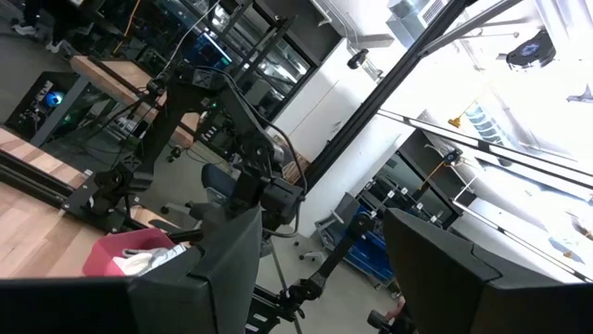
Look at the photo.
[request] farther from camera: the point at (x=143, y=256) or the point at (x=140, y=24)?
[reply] The point at (x=140, y=24)
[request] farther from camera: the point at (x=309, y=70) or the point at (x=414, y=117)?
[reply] The point at (x=309, y=70)
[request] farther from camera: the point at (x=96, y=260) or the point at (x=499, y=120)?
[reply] The point at (x=499, y=120)
